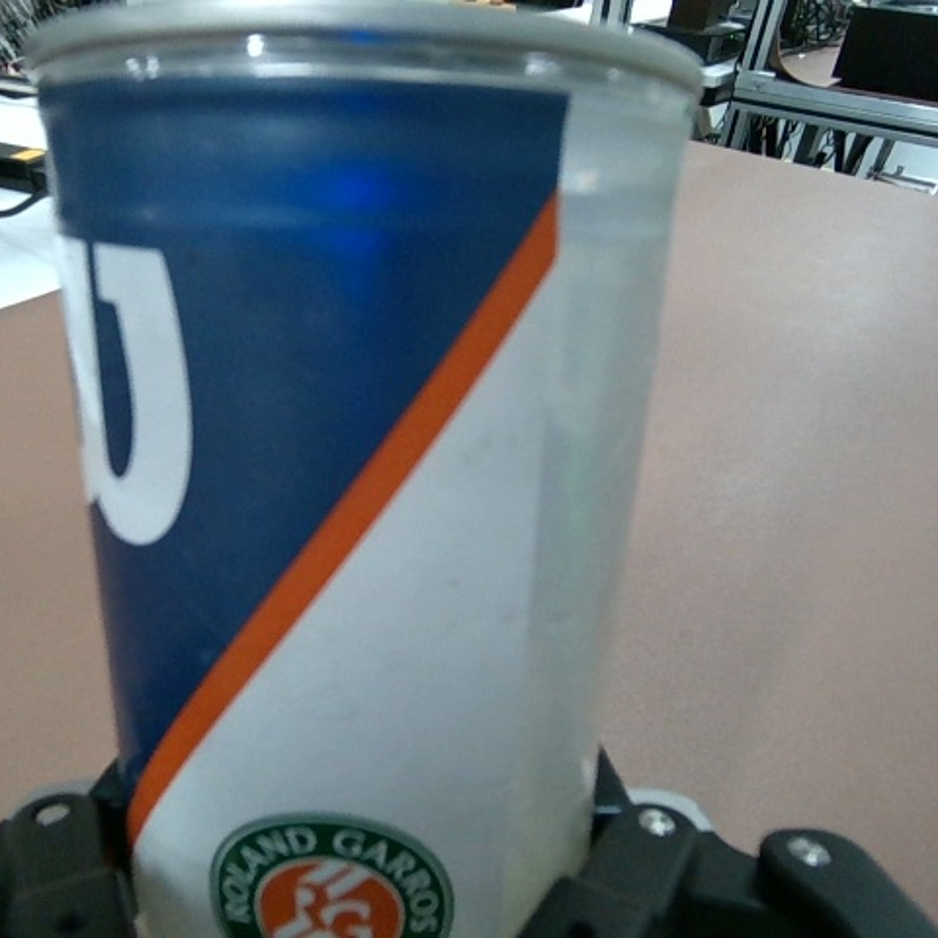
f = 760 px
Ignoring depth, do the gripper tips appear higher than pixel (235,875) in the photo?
Yes.
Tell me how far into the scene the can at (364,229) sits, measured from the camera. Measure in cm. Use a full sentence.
In camera coordinates, the can has a depth of 6.9 cm.
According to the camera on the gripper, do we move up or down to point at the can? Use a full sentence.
In the camera picture, the jaws need to travel toward the can by going up.
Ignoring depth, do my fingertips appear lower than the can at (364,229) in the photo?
Yes.
